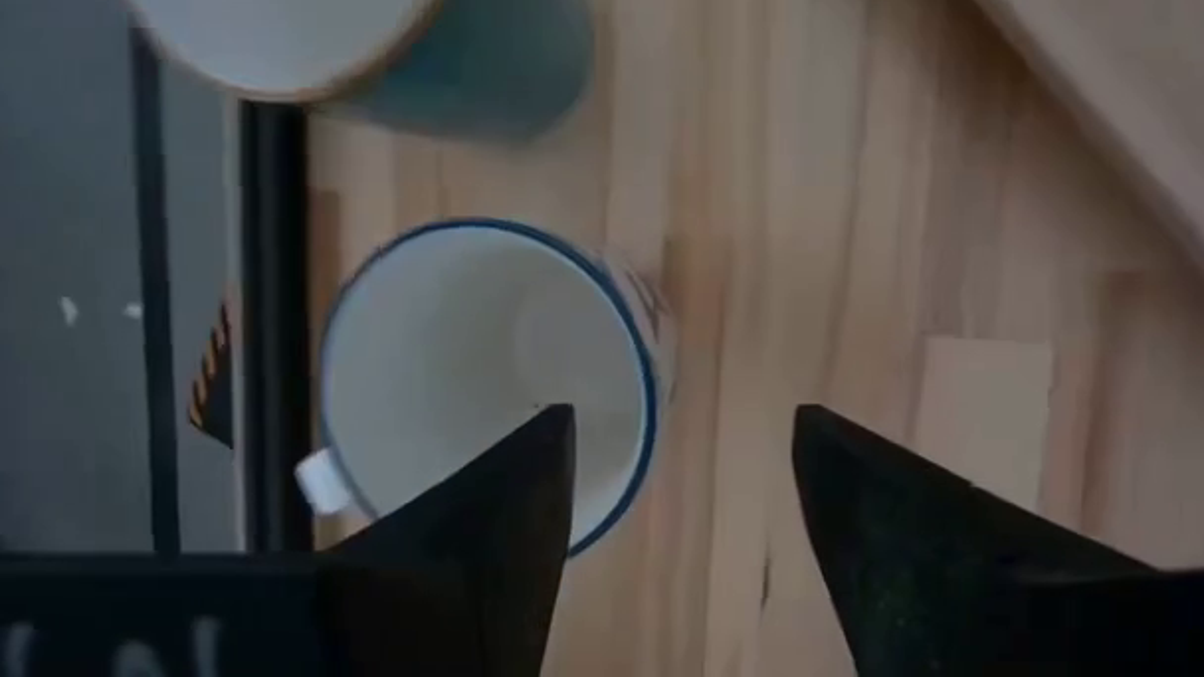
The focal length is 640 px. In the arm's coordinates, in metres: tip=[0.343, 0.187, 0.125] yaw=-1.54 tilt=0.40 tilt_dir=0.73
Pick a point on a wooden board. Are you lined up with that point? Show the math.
Wooden board: pixel (1137, 34)
Going straight down, the gripper lands at: (761, 365)
Error right in the image ≈ 0.097 m
Error up in the image ≈ 0.088 m
Image right, in the arm's axes = (cos(yaw), sin(yaw)) = (cos(-1.54), sin(-1.54)) = (0.031, -1.000)
Image up, in the arm's axes = (-sin(yaw), cos(yaw)) = (1.000, 0.031)
Move = error right * image right + error up * image up = 0.097 * (0.031, -1.000) + 0.088 * (1.000, 0.031) = (0.091, -0.094) m
Goal = tip + move = (0.343, 0.187) + (0.091, -0.094) = (0.434, 0.093) m
Length of the move = sqrt(0.091^2 + (-0.094)^2) = 0.131 m
Lined up (within 0.02 m)? 0.131 >= 0.02, so no
